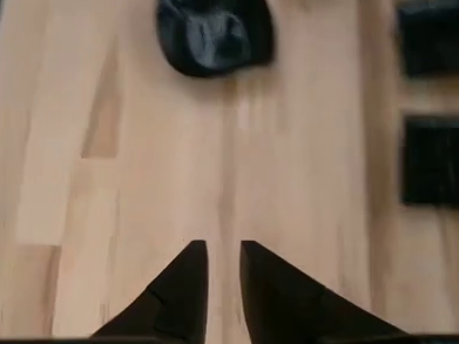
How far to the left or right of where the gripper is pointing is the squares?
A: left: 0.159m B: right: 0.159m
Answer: B
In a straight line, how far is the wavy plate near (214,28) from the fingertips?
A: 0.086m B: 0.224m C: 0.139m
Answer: B
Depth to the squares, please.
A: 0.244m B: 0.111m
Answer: A
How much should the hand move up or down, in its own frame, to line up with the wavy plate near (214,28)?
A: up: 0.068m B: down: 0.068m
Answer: A
